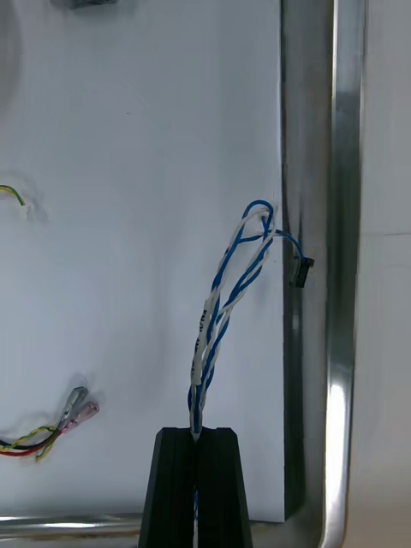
[request] What distance separates the metal tray at (342, 258) from the camera (meters)? Round it. Number only.
[reply] 0.13
[request] What distance separates the surface at (261, 34) from the camera (meters)? Round it. Number only.
[reply] 0.13
[request] What distance separates the surface at (213, 179) from the camera (meters)? Round it. Number only.
[reply] 0.15
